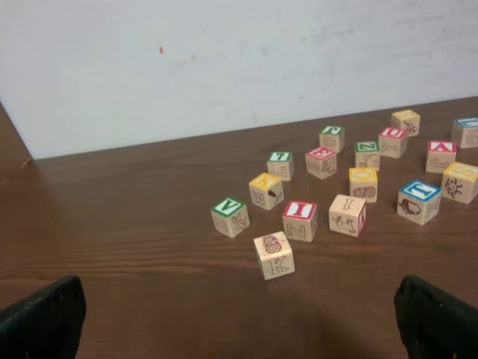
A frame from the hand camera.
> Give me the range from the camera to the block at 419,193. Answer in inches.
12.8
> To grasp the block at 419,193, what opening width is needed (inches)?
1.6
